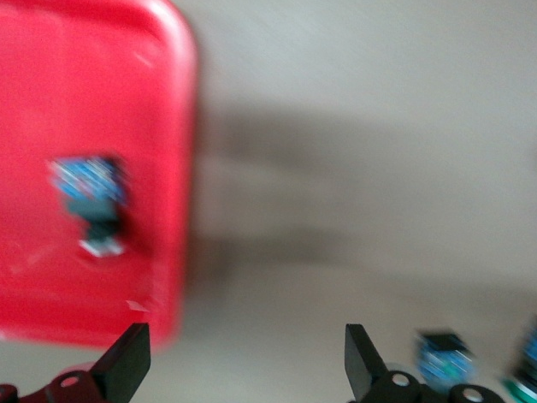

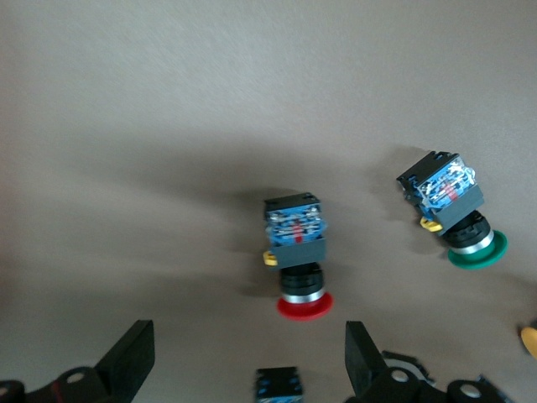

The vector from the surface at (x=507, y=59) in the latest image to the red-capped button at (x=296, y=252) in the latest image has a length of 7.3 in.
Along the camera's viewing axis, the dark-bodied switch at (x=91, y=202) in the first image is 8.6 in out.
